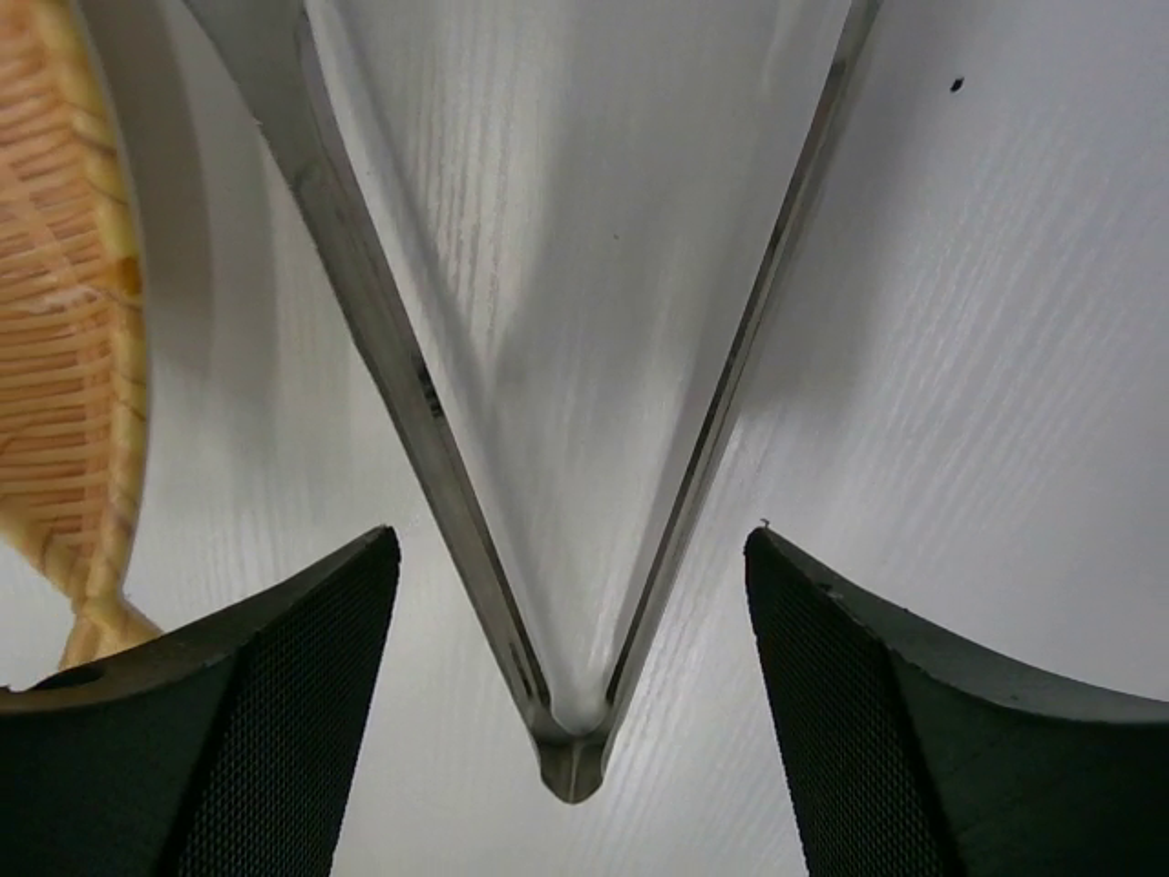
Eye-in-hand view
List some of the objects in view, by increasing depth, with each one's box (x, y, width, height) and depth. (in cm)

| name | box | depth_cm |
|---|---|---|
| metal tongs | [184, 0, 696, 802] | 14.4 |
| yellow wicker basket | [0, 0, 157, 667] | 16.9 |

